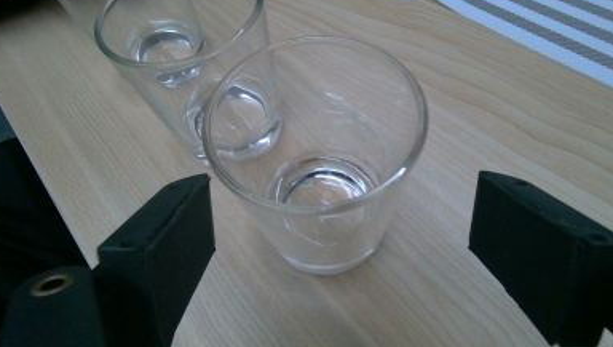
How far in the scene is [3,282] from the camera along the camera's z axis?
0.832 feet

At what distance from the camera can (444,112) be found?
0.211 meters

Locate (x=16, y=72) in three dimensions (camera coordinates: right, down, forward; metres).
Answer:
(-0.221, -0.077, 0.267)

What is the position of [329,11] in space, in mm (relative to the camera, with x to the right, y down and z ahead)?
(18, -127, 269)

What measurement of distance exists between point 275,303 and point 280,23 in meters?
0.205

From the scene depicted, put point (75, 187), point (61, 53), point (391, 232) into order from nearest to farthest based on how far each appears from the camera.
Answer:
point (391, 232)
point (75, 187)
point (61, 53)

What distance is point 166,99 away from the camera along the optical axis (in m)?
0.157

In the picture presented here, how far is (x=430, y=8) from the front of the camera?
0.261 metres

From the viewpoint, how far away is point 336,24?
26.1 cm

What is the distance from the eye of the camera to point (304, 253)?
0.145 metres

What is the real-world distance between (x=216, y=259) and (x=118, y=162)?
9.4 centimetres

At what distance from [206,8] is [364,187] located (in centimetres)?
14.6

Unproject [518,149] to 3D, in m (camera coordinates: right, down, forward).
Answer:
(0.120, -0.014, 0.193)

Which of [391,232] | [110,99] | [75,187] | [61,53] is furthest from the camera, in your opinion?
[61,53]

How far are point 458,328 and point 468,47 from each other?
0.183 meters

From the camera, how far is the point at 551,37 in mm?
234

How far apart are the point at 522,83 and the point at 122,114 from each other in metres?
0.264

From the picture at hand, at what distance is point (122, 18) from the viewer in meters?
0.168

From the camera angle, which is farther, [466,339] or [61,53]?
[61,53]

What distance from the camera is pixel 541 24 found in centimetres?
24.1

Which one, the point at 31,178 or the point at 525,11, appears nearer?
the point at 525,11

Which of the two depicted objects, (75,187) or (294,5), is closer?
(75,187)

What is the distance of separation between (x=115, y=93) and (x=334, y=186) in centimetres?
17.3
